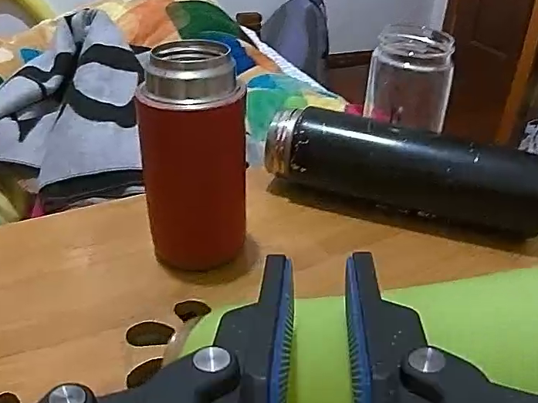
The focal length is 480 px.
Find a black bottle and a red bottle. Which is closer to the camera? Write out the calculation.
Black bottle: at (415, 172), depth ≈ 32.8 cm
Red bottle: at (191, 161), depth ≈ 24.2 cm
Depths: 24.2 < 32.8
Closer to the camera: red bottle
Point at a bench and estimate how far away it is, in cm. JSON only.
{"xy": [76, 269], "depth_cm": 26.3}
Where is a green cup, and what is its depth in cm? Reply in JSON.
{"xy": [523, 346], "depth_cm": 8.4}
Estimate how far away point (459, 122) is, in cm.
211.6
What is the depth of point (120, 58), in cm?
56.8
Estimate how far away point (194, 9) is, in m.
0.933
